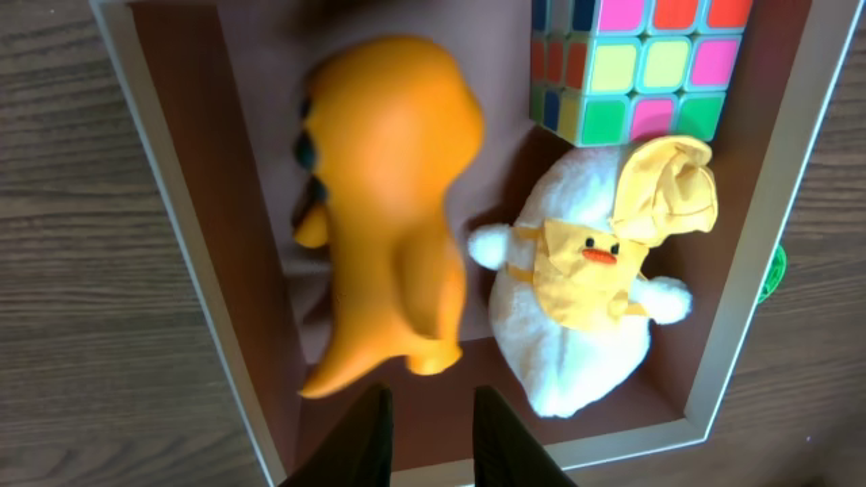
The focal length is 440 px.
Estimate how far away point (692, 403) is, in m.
0.20
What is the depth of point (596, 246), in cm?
17.2
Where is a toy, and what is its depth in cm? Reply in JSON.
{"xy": [389, 142], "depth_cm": 14.1}
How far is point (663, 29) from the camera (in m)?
0.14
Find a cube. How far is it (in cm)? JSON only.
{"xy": [663, 66], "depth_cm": 15.0}
